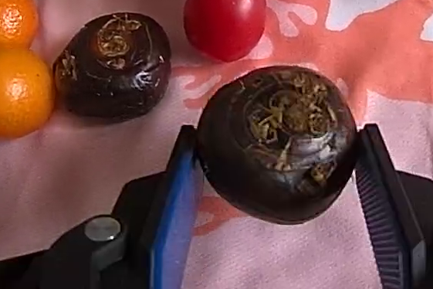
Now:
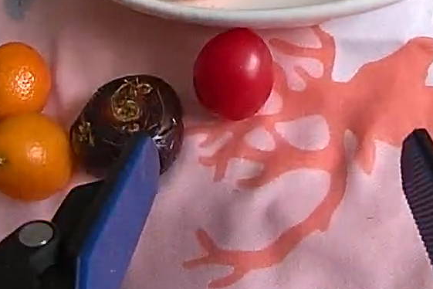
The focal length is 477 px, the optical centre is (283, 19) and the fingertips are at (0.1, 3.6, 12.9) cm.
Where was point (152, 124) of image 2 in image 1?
[138, 59]
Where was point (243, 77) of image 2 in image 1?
[235, 16]
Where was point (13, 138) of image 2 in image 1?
out of view
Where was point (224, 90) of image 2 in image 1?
[215, 28]
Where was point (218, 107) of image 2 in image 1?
[207, 47]
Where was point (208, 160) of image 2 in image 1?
[194, 102]
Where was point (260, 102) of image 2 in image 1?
[251, 44]
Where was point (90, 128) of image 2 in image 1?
[74, 62]
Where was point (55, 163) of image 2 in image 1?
[36, 97]
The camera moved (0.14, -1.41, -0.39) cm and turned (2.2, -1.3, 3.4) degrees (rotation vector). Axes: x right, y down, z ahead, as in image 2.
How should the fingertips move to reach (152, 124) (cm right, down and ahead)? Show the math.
Match in image 1: (138, 59)
Lens distortion: small
Without the rotation = (138, 59) rotated by (-2.2, 1.3, -3.4) degrees = (152, 85)
Disparity in y = 85 - 124 = -39 px
Pixels from centre = 85 - 19 = 66 px
Depth = (focal length × move down - pixels from centre × move ahead) / disparity = (477 × (-1.41) - 66 × (-0.39)) / (-39) = (-672.57 - (-25.74)) / (-39) = -646.83 / (-39) = 16.6 cm
Right of the camera ≈ -4.8 cm
Down from the camera ≈ 3.8 cm
From the fingertips = (right, down, depth) - fingertips = (-4.8, 3.8, 16.6) - (0.1, 3.6, 12.9) = (-4.9, 0.2, 3.7) cm
Would closing now pinch that exact spot? no
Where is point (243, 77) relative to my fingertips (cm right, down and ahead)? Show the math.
Match in image 1: (235, 16)
Lens distortion: small
Without the rotation = (235, 16) rotated by (-2.2, 1.3, -3.4) degrees = (246, 37)
Disparity in y = 37 - 77 = -40 px
Pixels from centre = 37 - 19 = 18 px
Depth = (focal length × move down - pixels from centre × move ahead) / disparity = (477 × (-1.41) - 18 × (-0.39)) / (-40) = (-672.57 - (-7.02)) / (-40) = -665.55 / (-40) = 16.6 cm
Right of the camera = (x - centre x) × depth / focal length = (243 - 283) × 16.6 / 477 = -1.4 cm
Down from the camera = (y - centre y) × depth / focal length = (77 - 19) × 16.6 / 477 = 2.0 cm
From the fingertips = (right, down, depth) - fingertips = (-1.4, 2.0, 16.6) - (0.1, 3.6, 12.9) = (-1.5, -1.6, 3.7) cm
Would closing now pinch that exact spot? no
